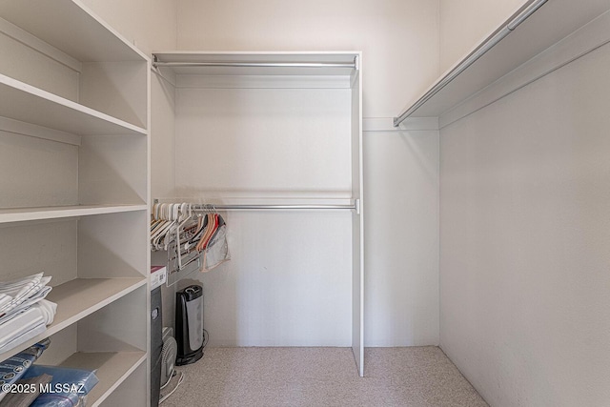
depth reading for the metal closet rod at pixel (261, 65) - 2.14 m.
depth reading for point (134, 343) - 1.60 m.
the lower closet rod at pixel (273, 207) depth (from camera) - 2.20 m.
